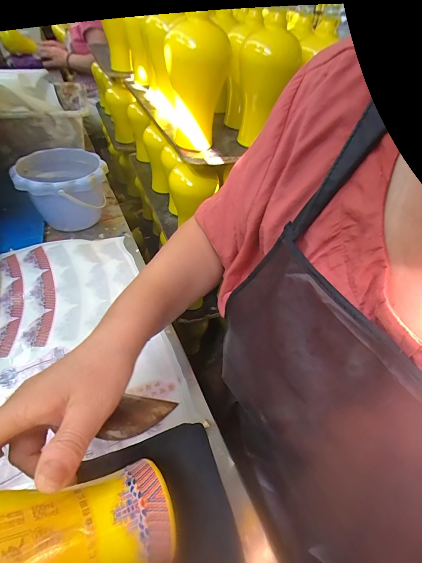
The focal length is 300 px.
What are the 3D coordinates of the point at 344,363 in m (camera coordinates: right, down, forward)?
(0.089, 0.055, 0.197)

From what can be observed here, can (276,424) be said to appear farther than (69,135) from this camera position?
No

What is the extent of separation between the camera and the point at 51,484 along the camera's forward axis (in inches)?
6.73

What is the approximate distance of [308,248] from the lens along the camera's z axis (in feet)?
0.745

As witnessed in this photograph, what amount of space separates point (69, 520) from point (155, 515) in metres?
0.053

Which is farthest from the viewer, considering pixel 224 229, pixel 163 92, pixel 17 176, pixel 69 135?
pixel 69 135

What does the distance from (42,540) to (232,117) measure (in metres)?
0.684

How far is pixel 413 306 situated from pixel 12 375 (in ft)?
1.386

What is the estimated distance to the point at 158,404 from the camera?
25.3 cm

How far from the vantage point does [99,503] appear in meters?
0.188

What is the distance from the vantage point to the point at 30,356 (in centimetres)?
38.5

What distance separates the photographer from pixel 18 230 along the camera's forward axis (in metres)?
0.605

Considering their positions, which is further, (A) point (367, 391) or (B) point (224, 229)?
(B) point (224, 229)

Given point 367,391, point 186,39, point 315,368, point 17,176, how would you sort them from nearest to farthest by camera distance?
point 367,391 → point 315,368 → point 186,39 → point 17,176

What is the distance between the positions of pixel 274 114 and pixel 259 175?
48mm

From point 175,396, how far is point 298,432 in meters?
0.185

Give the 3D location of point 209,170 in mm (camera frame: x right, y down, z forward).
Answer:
(-3, -220, 586)

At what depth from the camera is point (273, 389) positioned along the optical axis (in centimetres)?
24.0

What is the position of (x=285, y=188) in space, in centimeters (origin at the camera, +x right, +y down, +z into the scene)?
(6.2, -7.7, 24.5)

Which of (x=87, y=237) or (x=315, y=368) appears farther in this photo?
(x=87, y=237)

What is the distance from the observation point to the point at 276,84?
1.647 feet

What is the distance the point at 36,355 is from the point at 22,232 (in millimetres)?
322

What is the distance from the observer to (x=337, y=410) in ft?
0.648
